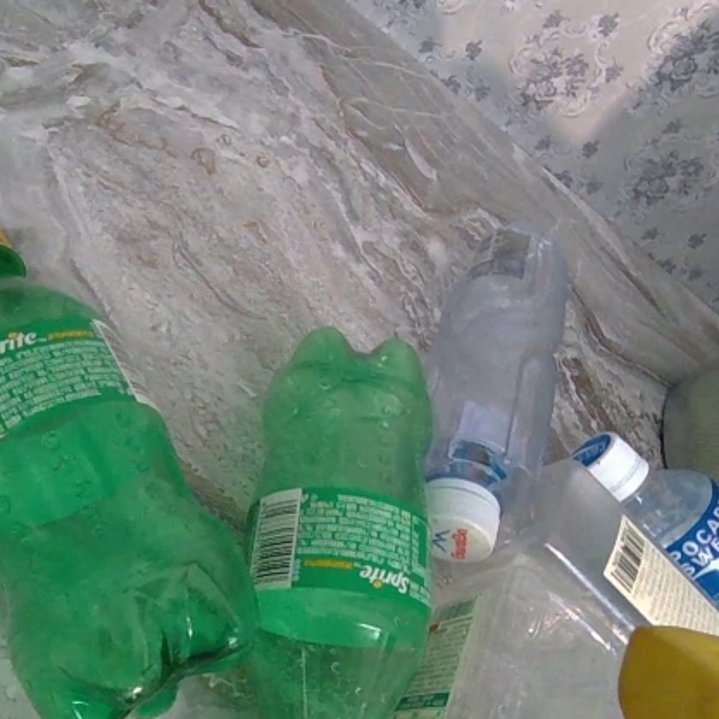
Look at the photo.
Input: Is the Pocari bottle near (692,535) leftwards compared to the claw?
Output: no
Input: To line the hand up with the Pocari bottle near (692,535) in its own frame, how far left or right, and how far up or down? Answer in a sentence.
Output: Go 0.175 meters right and 0.096 meters down.
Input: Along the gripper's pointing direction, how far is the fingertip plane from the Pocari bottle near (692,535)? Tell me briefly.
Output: Approx. 0.166 meters.
